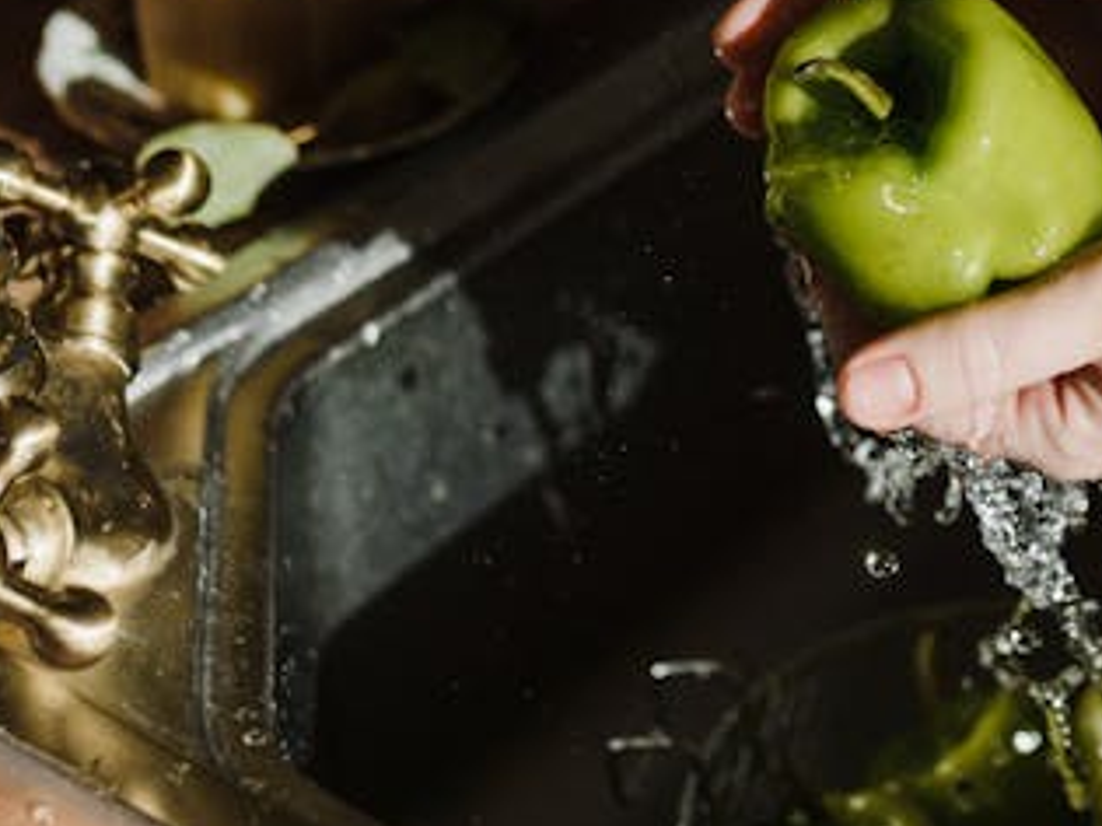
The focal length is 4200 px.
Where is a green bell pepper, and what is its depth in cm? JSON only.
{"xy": [928, 148], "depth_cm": 99.8}
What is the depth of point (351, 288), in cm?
110.7
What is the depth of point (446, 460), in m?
1.146
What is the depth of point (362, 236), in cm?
111.4
